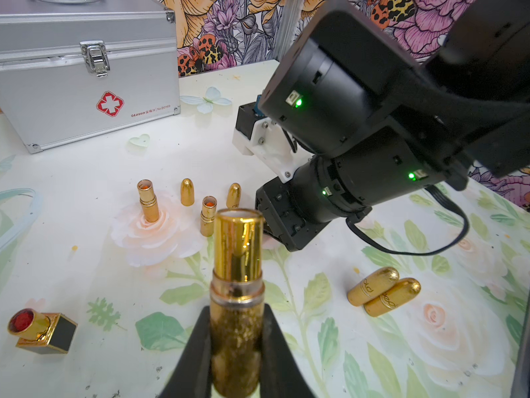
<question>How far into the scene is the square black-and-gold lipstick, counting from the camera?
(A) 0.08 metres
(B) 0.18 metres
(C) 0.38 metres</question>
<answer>B</answer>
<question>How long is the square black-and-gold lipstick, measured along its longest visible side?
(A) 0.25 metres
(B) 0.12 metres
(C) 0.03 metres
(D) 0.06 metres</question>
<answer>D</answer>
